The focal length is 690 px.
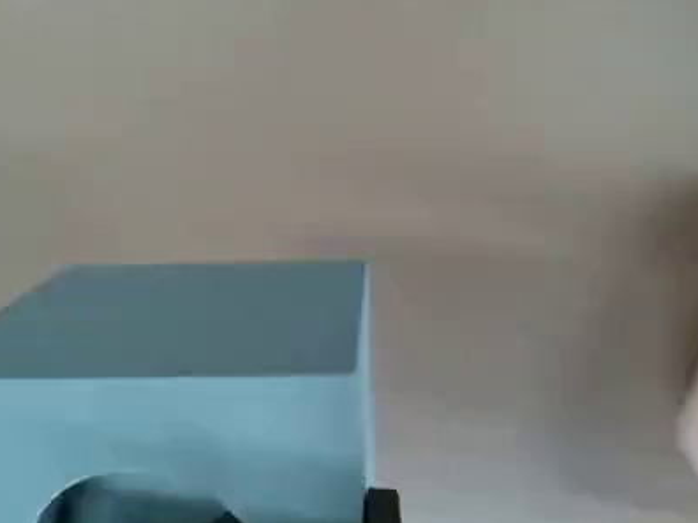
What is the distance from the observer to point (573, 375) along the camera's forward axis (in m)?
0.480

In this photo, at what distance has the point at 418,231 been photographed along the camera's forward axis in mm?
442

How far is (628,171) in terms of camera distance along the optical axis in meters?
0.438

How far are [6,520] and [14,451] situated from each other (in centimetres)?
1.8

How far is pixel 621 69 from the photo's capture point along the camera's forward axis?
1.374ft

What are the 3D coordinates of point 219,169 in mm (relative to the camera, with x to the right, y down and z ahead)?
(-79, -56, 423)

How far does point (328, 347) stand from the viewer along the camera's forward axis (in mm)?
154

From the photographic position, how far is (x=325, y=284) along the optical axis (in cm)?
20.0

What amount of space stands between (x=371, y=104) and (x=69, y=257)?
0.212 m

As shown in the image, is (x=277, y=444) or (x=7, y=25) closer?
(x=277, y=444)

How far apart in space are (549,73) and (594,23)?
0.122 ft

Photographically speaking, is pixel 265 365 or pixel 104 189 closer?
pixel 265 365

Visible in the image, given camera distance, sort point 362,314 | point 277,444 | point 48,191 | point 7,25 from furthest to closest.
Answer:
point 48,191 > point 7,25 > point 362,314 > point 277,444

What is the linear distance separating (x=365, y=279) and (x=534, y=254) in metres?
0.269

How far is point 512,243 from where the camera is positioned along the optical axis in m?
0.448

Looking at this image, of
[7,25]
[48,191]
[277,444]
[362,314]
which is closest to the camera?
[277,444]

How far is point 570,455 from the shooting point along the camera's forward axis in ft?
1.642

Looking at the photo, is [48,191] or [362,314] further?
[48,191]

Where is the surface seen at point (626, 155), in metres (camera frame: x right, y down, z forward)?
(0.175, -0.066, 0.435)

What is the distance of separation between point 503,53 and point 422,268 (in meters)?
0.140

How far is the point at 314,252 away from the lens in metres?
0.442

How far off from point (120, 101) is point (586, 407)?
0.374 meters

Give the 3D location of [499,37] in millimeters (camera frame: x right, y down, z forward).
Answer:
(88, -131, 409)
